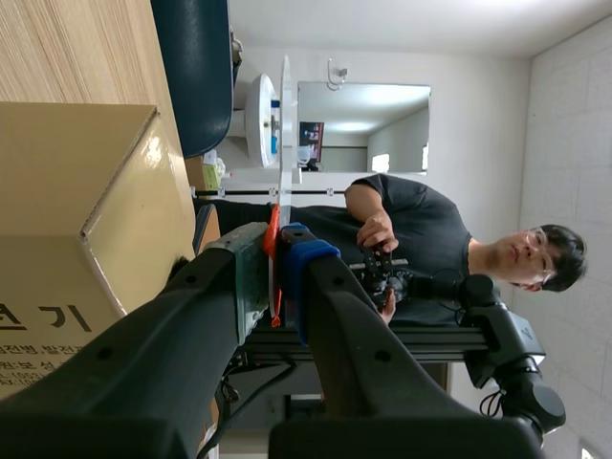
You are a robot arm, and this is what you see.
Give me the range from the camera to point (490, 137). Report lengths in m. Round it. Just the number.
2.46
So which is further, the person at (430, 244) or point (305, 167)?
point (305, 167)
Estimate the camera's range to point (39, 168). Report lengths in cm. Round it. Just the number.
15
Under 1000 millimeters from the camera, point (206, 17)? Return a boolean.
true
